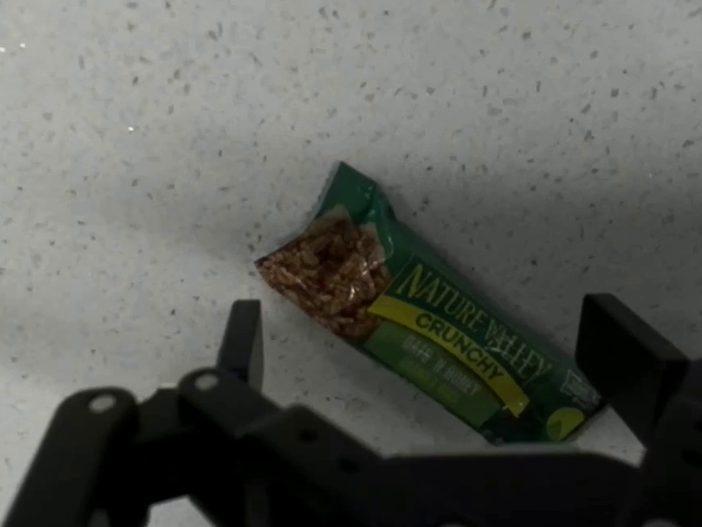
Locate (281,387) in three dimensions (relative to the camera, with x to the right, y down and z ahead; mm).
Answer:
(-28, 49, 233)

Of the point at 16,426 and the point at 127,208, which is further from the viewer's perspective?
the point at 16,426

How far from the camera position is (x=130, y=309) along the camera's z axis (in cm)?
21.8

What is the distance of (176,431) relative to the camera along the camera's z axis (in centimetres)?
10.7

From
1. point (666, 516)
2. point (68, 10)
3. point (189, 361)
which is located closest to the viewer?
point (666, 516)

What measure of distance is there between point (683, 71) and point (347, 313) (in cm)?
13.1

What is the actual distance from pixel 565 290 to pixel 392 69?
0.101 metres

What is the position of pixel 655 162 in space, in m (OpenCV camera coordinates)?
(0.101, -0.034, 0.203)

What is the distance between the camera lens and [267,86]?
0.189 meters

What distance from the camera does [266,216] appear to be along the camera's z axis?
0.206 meters

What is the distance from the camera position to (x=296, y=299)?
0.200 m

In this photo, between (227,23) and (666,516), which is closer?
(666,516)

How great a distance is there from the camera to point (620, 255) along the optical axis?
0.708ft

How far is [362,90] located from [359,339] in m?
0.081

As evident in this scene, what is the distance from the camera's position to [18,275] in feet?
0.691

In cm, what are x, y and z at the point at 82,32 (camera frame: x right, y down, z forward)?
(-8.5, -7.3, 18.0)

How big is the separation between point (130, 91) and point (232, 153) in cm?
3.8

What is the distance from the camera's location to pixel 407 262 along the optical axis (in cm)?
19.2

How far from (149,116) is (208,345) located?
3.46 inches

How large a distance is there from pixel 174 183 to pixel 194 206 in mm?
10

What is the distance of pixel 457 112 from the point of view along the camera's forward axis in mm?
194

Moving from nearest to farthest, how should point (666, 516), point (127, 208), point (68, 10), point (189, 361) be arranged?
point (666, 516) → point (68, 10) → point (127, 208) → point (189, 361)
